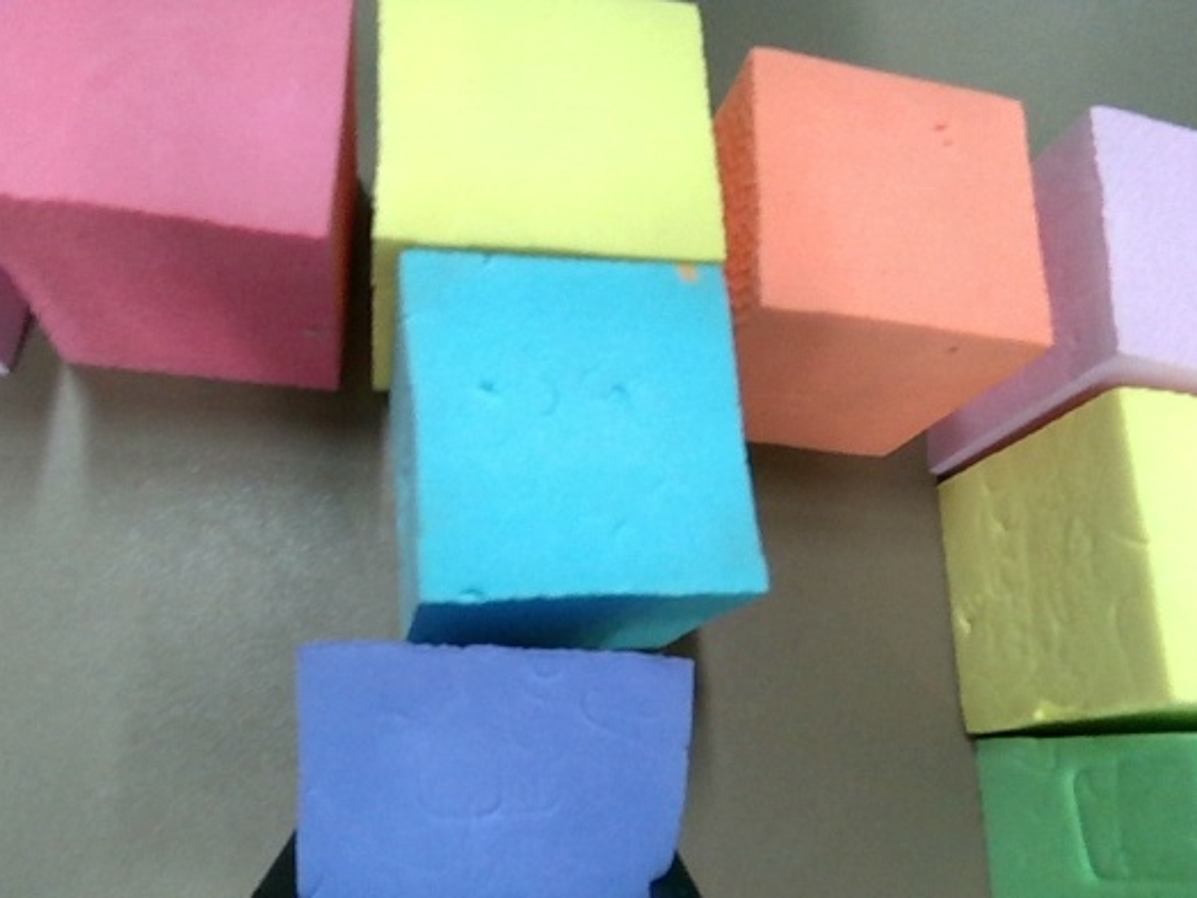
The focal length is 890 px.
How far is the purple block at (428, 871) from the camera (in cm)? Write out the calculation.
Physical size ≈ 5.2 cm
Edges: (300, 868), (658, 877)
Apparent size = √((658 - 300)² + (877 - 868)²) = 358 px
Depth = focal length × physical size / apparent size = 890 × 5.2 / 358 = 12.9 cm
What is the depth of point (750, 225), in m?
0.17
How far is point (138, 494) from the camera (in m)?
0.19
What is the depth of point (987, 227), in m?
0.17
